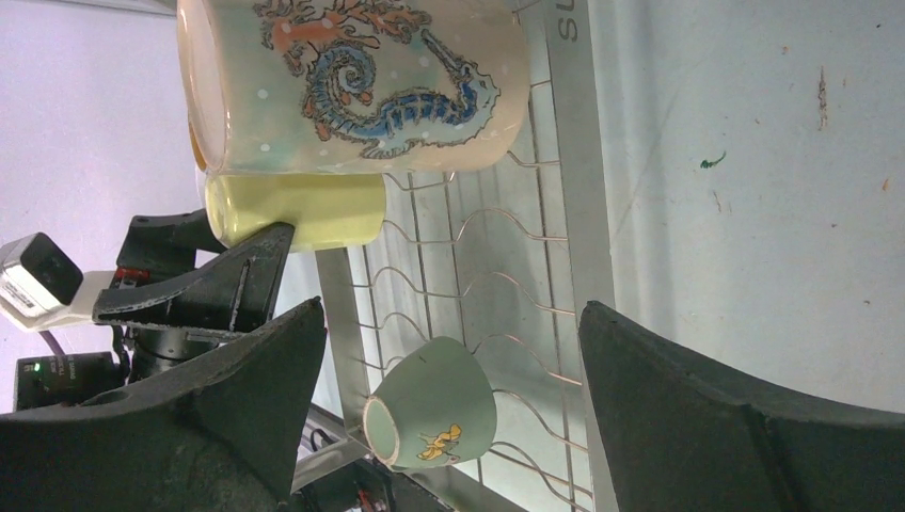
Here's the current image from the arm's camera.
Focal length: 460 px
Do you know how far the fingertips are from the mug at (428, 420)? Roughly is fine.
15 cm
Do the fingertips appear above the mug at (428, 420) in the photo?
yes
